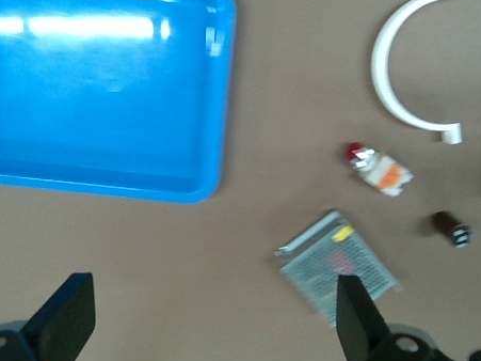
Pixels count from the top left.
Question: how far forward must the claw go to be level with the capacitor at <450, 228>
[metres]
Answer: Looks like 0.332 m.

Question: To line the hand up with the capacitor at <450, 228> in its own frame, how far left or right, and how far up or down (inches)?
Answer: Move the gripper 10.4 in right and 2.9 in down.

